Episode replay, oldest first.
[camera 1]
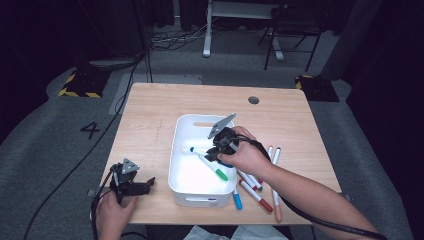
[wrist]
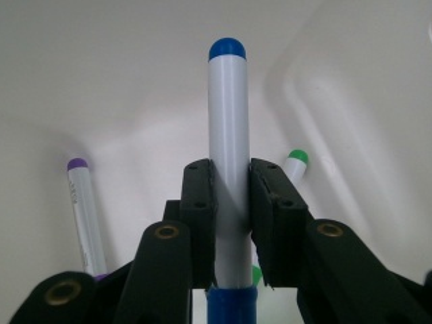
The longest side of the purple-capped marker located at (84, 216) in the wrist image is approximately 8.6 centimeters.
